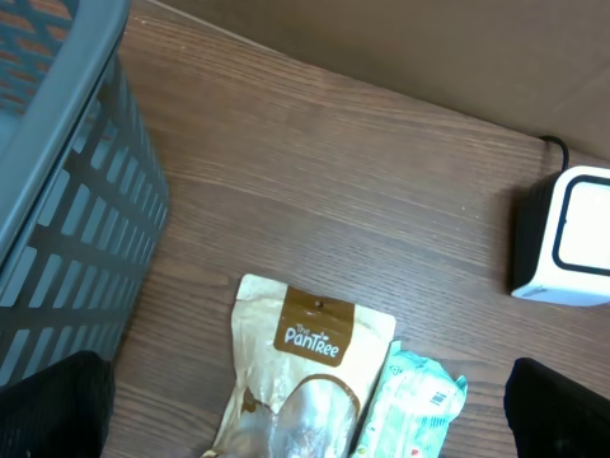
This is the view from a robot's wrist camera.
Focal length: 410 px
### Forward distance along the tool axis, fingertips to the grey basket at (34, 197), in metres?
That'd be 0.069 m.

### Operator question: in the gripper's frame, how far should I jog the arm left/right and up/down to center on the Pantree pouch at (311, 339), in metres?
The gripper should go 0.005 m to the right and 0.177 m down.

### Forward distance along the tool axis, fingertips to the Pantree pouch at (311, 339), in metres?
That'd be 0.217 m.

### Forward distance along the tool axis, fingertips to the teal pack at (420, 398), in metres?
That'd be 0.197 m.

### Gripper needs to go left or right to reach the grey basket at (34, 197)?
Left.

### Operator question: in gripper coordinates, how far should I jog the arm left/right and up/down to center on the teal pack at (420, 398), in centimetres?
To center the teal pack at (420, 398) on the tool axis, the gripper moves 10.3 cm to the right and 22.9 cm down.

